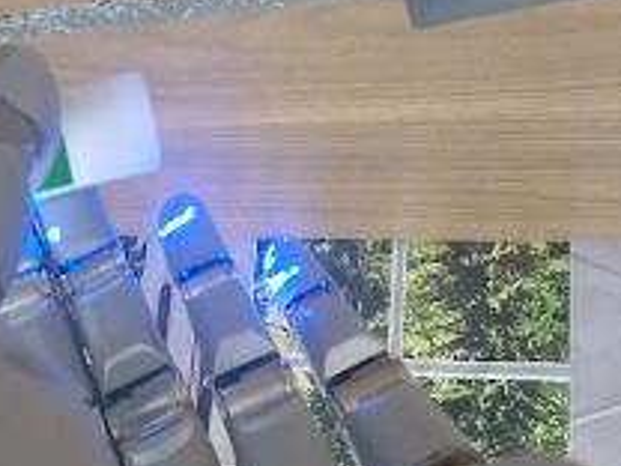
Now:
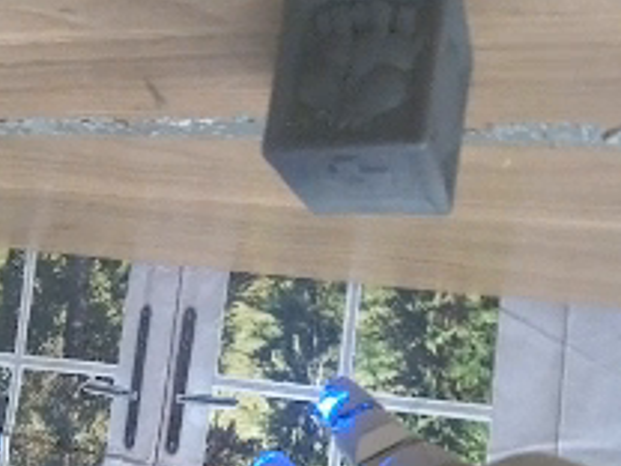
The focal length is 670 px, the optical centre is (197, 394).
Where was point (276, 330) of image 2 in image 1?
hidden
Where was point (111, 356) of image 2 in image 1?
hidden
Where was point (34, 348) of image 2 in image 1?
hidden
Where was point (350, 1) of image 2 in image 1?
out of view
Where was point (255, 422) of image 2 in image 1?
hidden
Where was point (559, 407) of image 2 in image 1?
out of view
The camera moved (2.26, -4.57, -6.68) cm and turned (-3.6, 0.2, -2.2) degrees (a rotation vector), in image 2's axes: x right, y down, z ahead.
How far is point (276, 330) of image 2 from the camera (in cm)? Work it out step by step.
In image 1: hidden, so can't triangulate
Estimated depth ~ 58.1 cm
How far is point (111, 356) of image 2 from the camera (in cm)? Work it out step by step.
In image 1: hidden, so can't triangulate
Estimated depth ~ 63.3 cm
